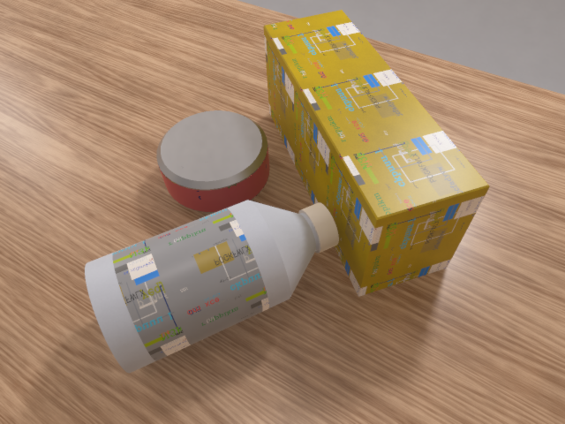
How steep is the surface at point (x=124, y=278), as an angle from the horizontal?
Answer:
Approx. 4°.
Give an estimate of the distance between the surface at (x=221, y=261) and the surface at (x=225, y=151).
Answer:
Approx. 11.6 cm.
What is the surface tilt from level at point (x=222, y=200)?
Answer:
Approx. 90°.
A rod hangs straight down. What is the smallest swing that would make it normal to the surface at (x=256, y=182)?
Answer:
Approx. 90°.
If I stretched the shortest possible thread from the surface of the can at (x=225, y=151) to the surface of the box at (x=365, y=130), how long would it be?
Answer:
Approx. 2.0 cm.
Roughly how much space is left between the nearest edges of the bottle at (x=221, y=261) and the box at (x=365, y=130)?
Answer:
Approx. 0.6 cm.
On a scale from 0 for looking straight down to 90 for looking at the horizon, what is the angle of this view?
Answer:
Approx. 38°.
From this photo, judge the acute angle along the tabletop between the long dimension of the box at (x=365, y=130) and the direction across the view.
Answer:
Approx. 72°.
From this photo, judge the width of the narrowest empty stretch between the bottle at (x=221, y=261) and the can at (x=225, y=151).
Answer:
Approx. 2.9 cm.
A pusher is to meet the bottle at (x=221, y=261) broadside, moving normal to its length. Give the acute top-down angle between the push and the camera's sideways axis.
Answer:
Approx. 66°.
